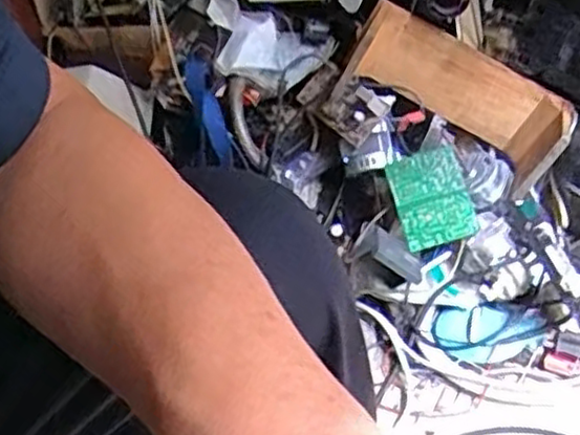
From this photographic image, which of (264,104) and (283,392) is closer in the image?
(283,392)

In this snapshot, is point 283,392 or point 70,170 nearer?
point 283,392

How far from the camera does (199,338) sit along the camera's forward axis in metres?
0.247

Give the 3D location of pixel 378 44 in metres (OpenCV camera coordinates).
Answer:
(0.121, -0.238, 1.033)

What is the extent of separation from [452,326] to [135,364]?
80.2cm

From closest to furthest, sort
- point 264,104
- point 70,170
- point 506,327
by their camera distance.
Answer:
point 70,170 < point 506,327 < point 264,104

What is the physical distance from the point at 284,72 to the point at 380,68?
135 millimetres

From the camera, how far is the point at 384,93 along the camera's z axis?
106.0 centimetres

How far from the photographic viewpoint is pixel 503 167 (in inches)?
41.36

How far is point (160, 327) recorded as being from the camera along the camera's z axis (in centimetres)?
25.5

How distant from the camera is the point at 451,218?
978 millimetres

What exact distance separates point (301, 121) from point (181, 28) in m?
0.216

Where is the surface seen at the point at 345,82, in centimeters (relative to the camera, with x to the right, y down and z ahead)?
(7.2, -17.4, 97.2)

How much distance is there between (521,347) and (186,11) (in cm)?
61.4

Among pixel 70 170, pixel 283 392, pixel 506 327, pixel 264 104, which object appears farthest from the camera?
pixel 264 104

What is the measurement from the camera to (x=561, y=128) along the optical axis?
3.248ft

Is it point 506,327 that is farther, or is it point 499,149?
point 499,149

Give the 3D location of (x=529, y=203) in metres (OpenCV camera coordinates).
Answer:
(0.328, -0.019, 1.037)

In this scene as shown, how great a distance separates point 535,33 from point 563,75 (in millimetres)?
71

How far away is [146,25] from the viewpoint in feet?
3.390

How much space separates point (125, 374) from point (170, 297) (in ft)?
0.107

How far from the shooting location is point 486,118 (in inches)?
41.70

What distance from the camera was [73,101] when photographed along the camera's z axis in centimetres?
34.2
